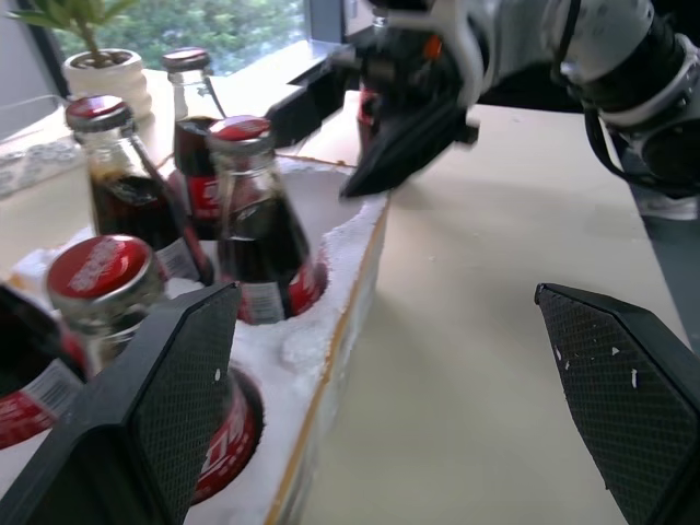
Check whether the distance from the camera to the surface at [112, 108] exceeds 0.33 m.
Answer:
No.
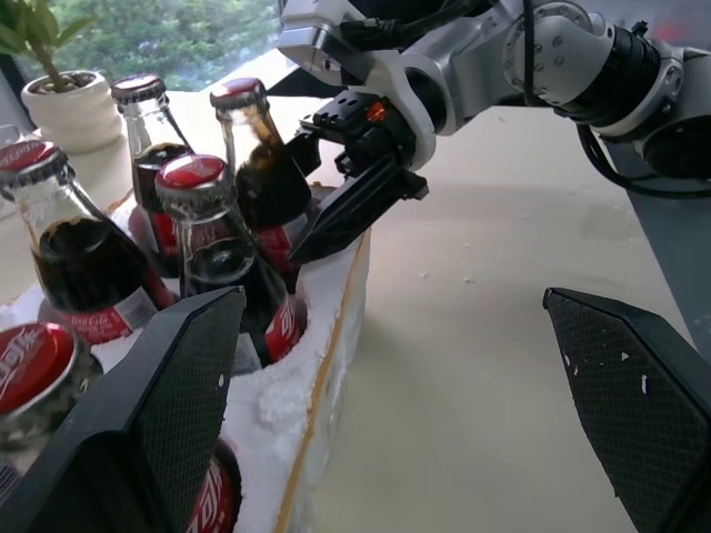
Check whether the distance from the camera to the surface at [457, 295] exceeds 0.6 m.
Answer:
No.
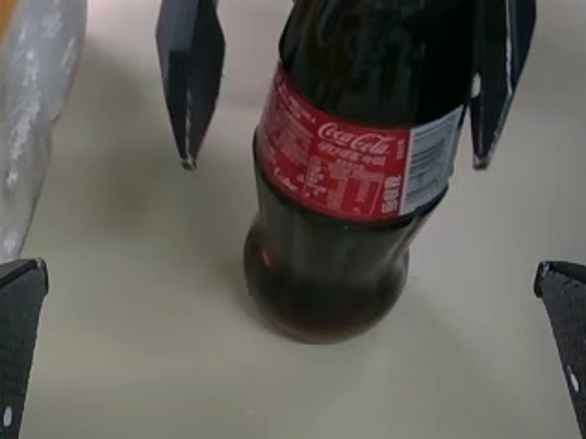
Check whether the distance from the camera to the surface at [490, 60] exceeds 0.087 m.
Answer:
Yes.
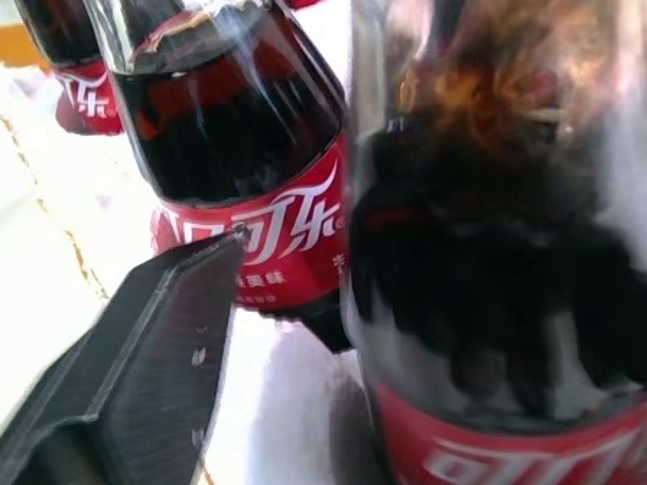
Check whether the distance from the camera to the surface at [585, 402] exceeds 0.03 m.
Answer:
Yes.
